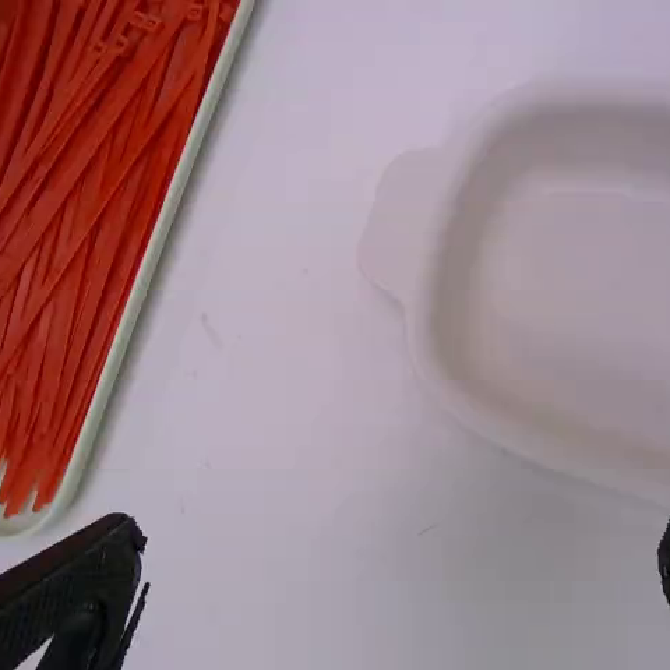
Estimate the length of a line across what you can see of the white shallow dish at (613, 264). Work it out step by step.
Actual span ≈ 14.7 cm
Edges: (600, 482), (605, 88)
Apparent span = √((605 − 600)² + (482 − 88)²) = 394 px
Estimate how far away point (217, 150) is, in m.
0.28
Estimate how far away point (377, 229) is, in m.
0.21
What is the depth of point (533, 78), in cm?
25.5
